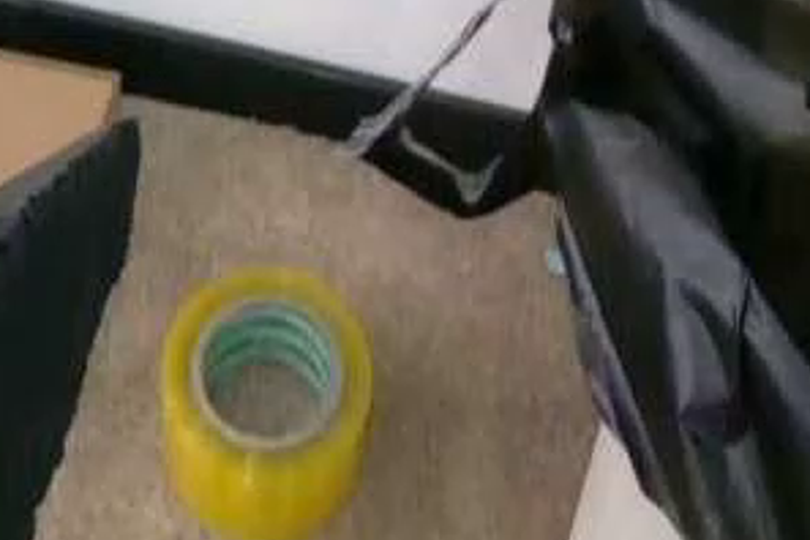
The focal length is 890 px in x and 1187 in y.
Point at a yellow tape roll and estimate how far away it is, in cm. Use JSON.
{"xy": [257, 486], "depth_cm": 46.9}
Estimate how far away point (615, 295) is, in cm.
28.6
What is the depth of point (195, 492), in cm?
48.0
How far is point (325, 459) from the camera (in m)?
0.478
